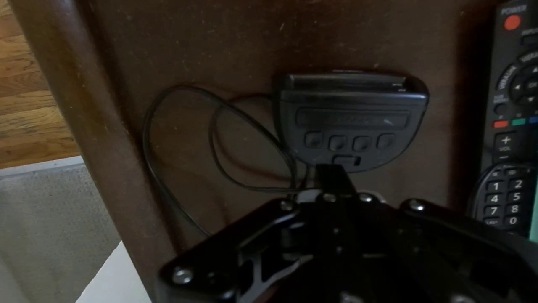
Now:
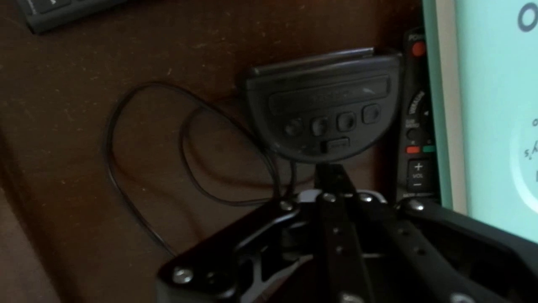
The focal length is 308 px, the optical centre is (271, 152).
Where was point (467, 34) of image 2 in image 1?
out of view
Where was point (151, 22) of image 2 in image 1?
out of view
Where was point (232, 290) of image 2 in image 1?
on the gripper
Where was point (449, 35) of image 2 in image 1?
out of view
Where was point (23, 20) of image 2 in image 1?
out of view
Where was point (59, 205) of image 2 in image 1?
[169, 148]
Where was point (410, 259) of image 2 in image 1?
on the gripper
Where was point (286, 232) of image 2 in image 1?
on the gripper
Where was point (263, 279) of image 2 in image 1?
on the gripper
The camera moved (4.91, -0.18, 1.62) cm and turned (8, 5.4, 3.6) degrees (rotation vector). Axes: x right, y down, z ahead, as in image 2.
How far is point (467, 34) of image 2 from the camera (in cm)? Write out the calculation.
Match in image 1: out of view, so can't triangulate
Depth ~ 15.6 cm
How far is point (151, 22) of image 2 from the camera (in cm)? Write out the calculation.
Match in image 1: out of view, so can't triangulate
Depth ~ 19.3 cm
